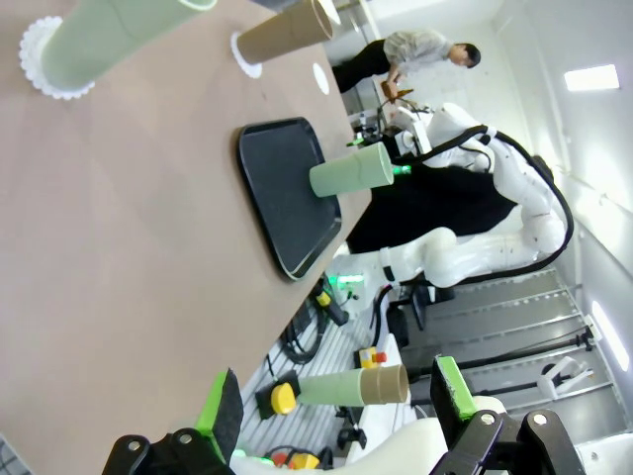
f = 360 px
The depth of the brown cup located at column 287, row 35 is 53.2 cm.
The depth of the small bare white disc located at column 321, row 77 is 98.5 cm.
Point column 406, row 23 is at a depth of 355.6 cm.
